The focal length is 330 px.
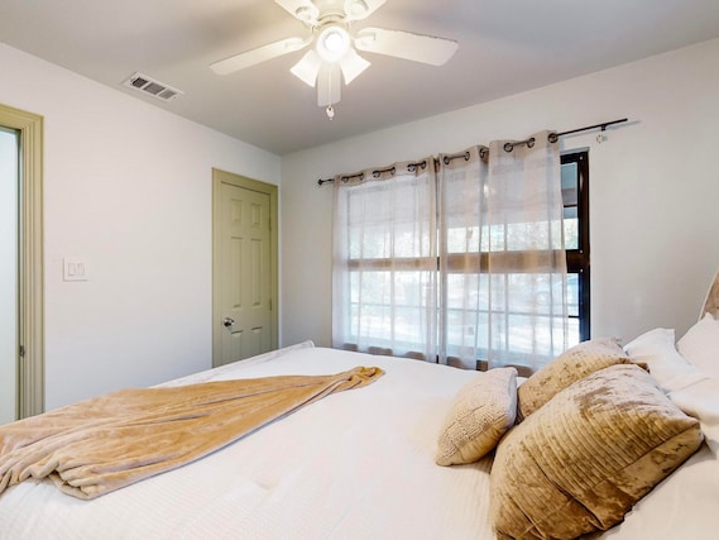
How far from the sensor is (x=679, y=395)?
81 cm

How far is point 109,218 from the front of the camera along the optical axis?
2132 mm

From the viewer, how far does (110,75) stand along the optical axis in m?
1.99

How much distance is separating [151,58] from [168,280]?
1437 mm

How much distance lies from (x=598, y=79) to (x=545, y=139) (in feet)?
1.43

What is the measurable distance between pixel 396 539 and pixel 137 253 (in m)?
2.37

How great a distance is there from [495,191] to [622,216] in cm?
73

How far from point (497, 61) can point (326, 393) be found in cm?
204

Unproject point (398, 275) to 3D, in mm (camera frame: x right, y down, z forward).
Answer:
(314, 41, 2697)

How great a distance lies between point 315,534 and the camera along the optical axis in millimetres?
711

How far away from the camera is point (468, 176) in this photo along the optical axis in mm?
2421

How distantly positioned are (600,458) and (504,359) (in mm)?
1736

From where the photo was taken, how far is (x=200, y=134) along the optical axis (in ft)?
8.80

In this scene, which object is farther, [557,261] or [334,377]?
[557,261]

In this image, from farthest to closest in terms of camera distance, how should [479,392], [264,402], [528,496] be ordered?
[264,402] > [479,392] > [528,496]

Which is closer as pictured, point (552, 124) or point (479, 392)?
point (479, 392)

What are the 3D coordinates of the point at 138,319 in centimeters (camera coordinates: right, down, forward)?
(-154, 34, 227)

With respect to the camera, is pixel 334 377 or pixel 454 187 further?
pixel 454 187

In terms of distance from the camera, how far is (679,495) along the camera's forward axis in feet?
1.90

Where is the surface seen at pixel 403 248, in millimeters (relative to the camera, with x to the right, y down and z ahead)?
(353, -174, 2690)

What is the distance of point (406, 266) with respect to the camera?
2.67m

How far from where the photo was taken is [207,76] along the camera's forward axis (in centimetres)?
204

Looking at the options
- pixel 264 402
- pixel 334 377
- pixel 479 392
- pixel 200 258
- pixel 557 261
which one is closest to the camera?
pixel 479 392
